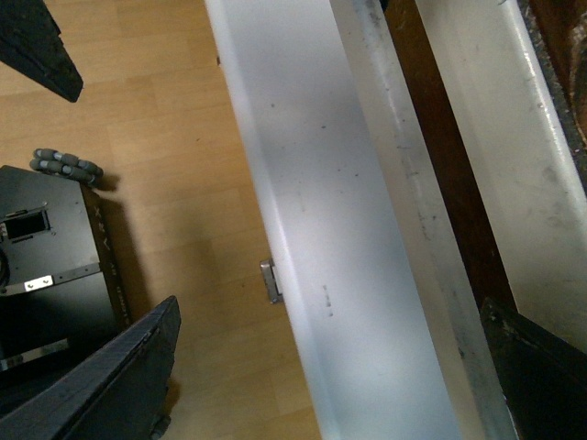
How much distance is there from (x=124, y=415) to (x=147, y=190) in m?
0.981

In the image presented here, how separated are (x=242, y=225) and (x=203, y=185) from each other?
0.155 m

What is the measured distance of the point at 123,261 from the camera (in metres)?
0.938

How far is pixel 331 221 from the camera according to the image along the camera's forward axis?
0.810 feet

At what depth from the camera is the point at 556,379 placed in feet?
0.244

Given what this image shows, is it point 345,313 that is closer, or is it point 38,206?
point 345,313

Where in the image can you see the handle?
(271,281)

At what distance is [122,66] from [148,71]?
7.1 cm

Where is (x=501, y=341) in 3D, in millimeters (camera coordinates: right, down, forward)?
(52, 29, 91)

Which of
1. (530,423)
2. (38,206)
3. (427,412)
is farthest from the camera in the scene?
(38,206)

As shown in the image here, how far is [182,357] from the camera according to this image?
93.2cm

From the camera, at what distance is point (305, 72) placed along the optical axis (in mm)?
262

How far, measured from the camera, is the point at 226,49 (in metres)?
0.257

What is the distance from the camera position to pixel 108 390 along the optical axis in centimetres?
6.7

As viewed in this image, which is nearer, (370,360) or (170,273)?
(370,360)

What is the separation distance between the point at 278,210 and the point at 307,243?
0.029 m

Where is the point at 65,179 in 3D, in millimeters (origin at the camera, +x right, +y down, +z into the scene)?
(-511, -102, 811)

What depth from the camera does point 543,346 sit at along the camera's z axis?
0.256ft
